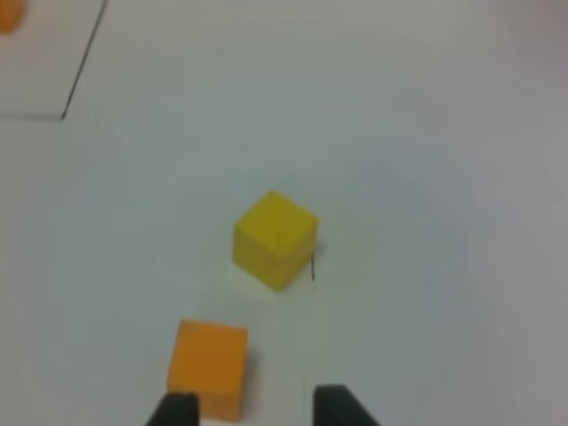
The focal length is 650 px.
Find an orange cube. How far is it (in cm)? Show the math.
Pixel: (206, 367)
Opposite edges: (201, 415), (215, 323)
Apparent size = sqrt((215 - 201)**2 + (415 - 323)**2) = 93 px
Actual size ~ 5.3 cm
Distance from the camera = focal length * actual size / apparent size = 650 * 5.3 / 93 = 37.0 cm
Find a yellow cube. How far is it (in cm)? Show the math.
Pixel: (274, 239)
Opposite edges: (251, 273), (296, 206)
Apparent size = sqrt((296 - 251)**2 + (273 - 206)**2) = 81 px
Actual size ~ 5.4 cm
Distance from the camera = focal length * actual size / apparent size = 650 * 5.4 / 81 = 43.3 cm
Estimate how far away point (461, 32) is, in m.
0.61
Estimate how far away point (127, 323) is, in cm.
41.8
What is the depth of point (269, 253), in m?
0.41
